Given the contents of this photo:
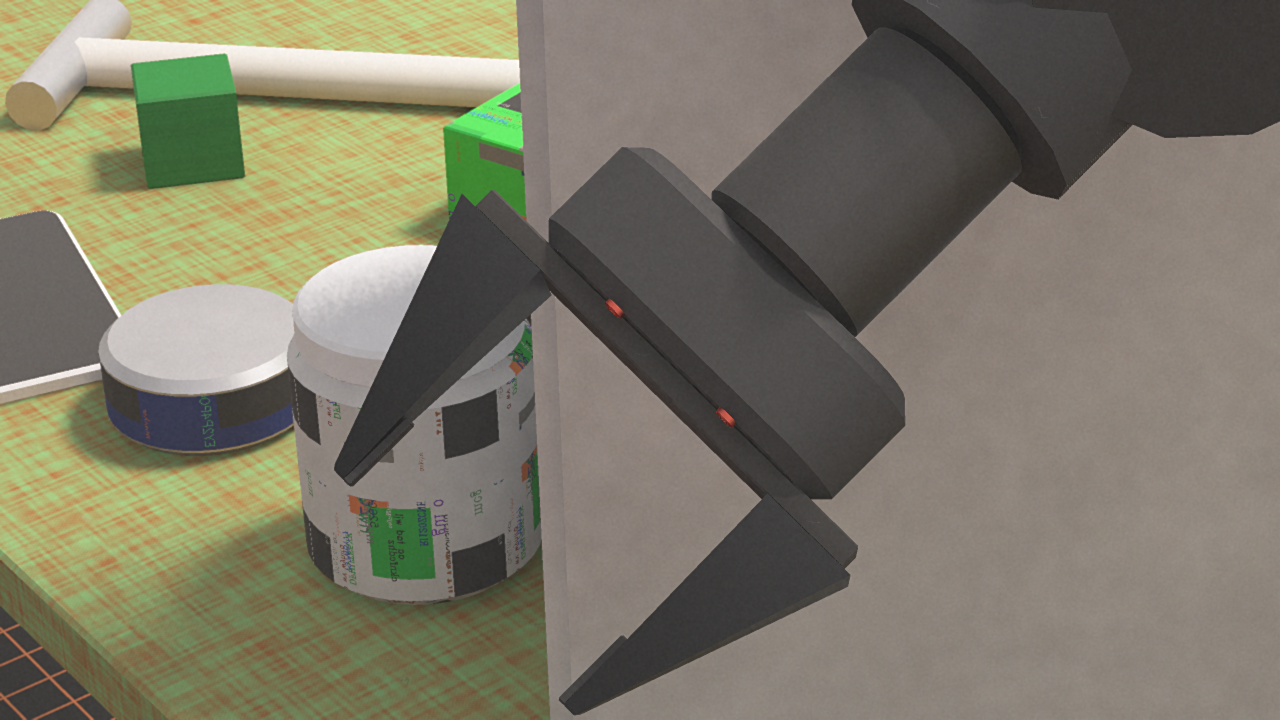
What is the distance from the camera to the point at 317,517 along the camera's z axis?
904 millimetres

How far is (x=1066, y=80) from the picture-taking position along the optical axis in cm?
53.7

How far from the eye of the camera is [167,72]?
1205mm

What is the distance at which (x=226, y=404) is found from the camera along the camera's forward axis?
98.4cm

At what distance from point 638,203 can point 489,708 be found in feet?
1.147

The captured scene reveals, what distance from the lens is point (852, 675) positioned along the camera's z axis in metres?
0.783

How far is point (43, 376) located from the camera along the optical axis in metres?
1.038

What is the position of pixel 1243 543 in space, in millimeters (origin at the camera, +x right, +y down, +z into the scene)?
(178, 54, 744)

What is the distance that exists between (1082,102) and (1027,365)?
0.620ft

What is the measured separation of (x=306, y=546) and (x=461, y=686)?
0.106 metres

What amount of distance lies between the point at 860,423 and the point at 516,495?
37.5 cm

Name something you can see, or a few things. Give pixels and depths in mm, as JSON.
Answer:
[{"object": "jar", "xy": [439, 475], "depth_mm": 876}, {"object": "can", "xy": [200, 370], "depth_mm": 987}]

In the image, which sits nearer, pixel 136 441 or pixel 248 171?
pixel 136 441

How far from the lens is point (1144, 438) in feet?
2.391

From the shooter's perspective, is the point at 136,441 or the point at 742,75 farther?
the point at 136,441

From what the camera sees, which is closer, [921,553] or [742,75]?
[742,75]

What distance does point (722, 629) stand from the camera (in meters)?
0.539

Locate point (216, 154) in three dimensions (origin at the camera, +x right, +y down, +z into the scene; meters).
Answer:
(-0.201, -0.098, 1.200)
